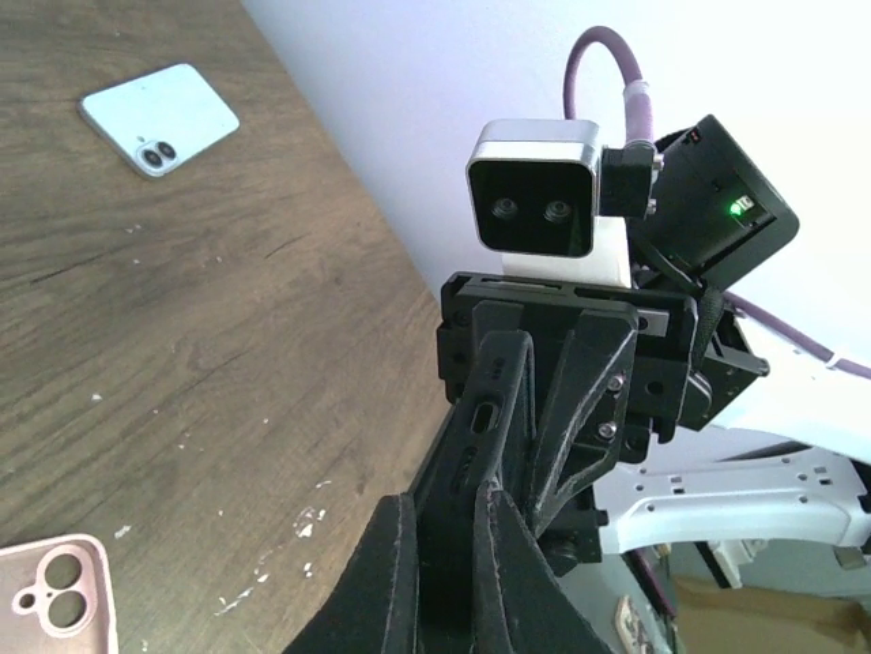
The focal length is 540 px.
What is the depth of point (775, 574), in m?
2.94
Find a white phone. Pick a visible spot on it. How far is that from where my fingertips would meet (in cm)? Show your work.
Where the fingertips would meet: pixel (444, 526), depth ≈ 9.5 cm
White phone: pixel (161, 116), depth ≈ 43.4 cm
Forward = object depth − fingertip depth = 43.4 − 9.5 = 33.9 cm
Right of the fingertips ≈ -23.1 cm
Down from the fingertips ≈ -21.1 cm
Straight-line distance = √(forward² + right² + down²) = √(33.9² + (-23.1)² + (-21.1)²) = 46.1 cm
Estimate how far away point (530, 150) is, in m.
0.17
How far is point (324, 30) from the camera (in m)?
0.66
